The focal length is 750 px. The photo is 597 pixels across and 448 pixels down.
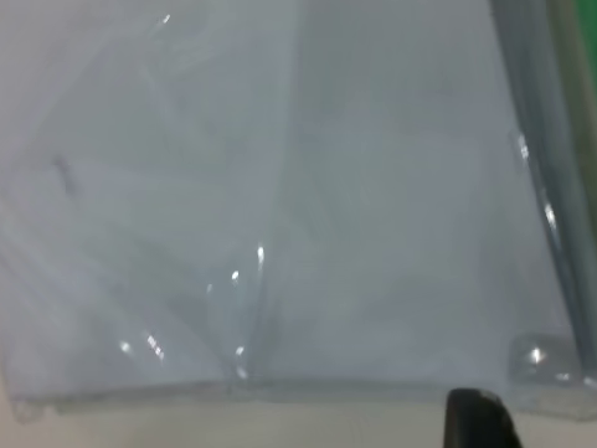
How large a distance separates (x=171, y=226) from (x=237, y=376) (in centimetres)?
4.9

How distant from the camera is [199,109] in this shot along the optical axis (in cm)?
20.8

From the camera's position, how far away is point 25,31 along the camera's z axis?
245 mm

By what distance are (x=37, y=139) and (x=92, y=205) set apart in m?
0.03

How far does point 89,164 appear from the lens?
24.1 cm

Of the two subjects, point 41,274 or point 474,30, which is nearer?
point 474,30

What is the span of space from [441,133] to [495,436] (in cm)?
8.0

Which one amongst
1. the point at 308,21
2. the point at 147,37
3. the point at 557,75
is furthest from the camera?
the point at 147,37

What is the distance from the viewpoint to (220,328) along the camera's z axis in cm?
22.2

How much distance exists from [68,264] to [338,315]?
11.0 cm

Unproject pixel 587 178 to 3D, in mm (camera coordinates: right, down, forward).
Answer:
(59, -9, 155)

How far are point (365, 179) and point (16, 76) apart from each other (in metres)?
0.14

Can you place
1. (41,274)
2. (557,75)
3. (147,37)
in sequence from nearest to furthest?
(557,75) < (147,37) < (41,274)

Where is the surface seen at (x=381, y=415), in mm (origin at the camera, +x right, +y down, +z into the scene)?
(21, 49, 195)

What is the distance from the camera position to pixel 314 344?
0.20m

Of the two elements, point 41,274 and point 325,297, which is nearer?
point 325,297

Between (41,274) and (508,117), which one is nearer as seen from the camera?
(508,117)

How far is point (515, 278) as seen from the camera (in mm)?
167

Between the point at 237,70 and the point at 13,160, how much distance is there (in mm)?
109

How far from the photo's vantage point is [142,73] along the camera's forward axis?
21.8 centimetres

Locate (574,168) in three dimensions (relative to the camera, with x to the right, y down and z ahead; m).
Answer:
(0.056, -0.011, 0.156)

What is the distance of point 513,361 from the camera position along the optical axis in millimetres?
171

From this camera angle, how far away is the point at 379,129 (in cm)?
17.7
